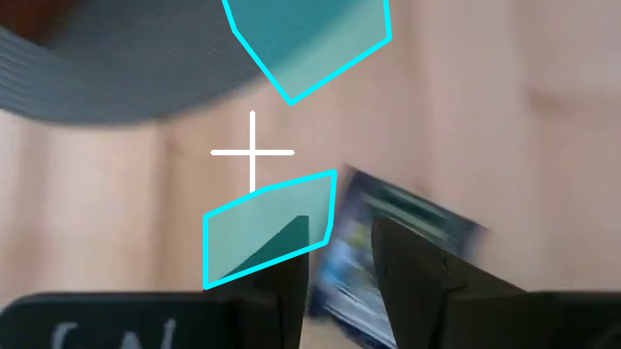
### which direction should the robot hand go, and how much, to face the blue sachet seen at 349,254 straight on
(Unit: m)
right: 0.006, then down: 0.023

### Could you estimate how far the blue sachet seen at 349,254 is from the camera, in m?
0.136

